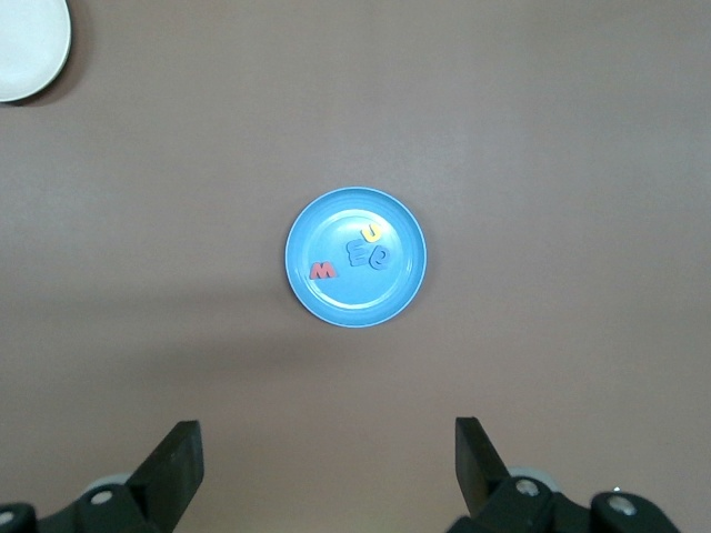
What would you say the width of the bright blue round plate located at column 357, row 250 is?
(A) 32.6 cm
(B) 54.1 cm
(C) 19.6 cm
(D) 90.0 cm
C
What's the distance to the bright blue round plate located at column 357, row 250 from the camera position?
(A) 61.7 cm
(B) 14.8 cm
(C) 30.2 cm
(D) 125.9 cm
A
